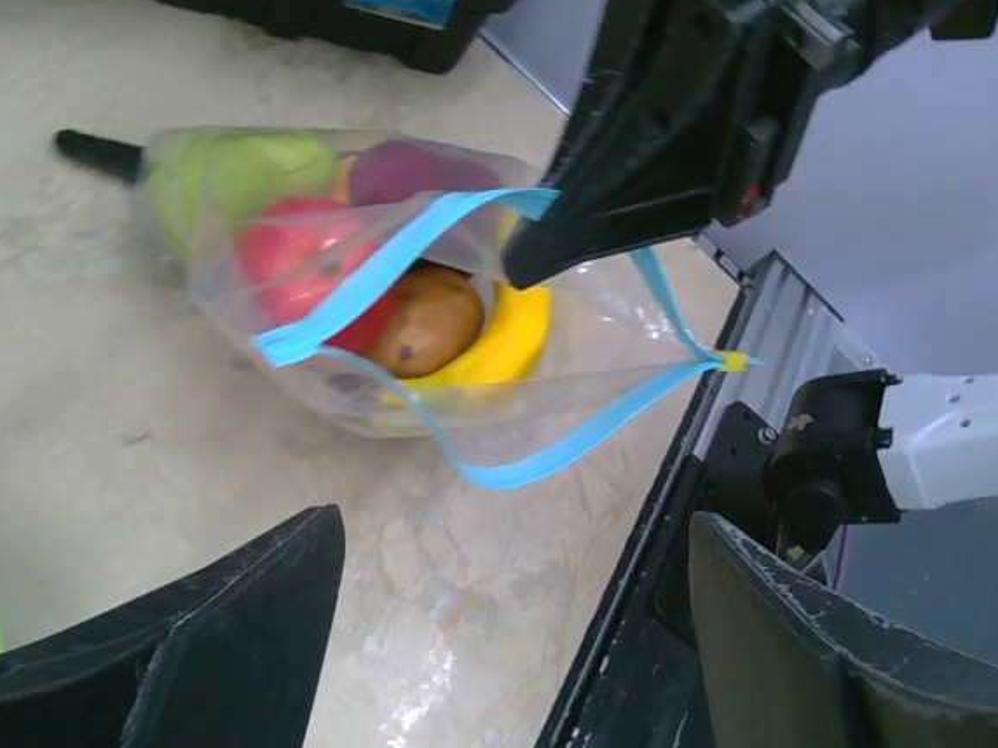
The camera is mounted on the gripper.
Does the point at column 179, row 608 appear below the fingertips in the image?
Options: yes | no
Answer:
yes
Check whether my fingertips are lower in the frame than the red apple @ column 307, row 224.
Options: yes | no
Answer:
yes
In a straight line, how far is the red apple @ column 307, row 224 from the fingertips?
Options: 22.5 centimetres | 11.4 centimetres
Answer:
22.5 centimetres
